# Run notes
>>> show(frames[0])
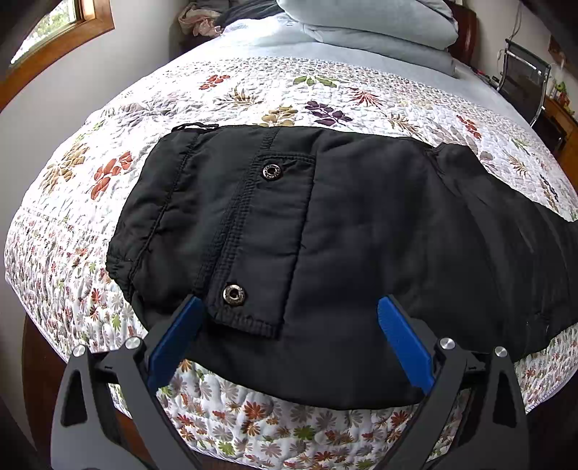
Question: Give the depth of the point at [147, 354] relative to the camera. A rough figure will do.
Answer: I'd say 6 cm.

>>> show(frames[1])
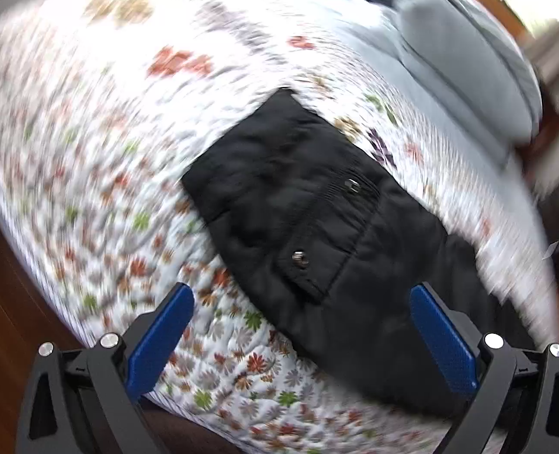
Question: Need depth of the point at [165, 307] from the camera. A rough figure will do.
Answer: 9 cm, roughly.

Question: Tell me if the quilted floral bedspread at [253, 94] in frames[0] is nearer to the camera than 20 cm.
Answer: No.

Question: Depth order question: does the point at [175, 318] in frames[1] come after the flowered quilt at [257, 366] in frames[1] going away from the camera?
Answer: No.

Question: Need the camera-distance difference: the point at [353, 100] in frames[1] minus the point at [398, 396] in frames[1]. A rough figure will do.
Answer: 24 cm more distance.

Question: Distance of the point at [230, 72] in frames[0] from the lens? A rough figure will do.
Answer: Roughly 38 cm from the viewpoint.

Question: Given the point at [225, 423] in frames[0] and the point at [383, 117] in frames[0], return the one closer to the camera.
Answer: Going with the point at [225, 423] in frames[0].

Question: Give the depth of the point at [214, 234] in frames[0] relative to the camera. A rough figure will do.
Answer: I'd say 12 cm.

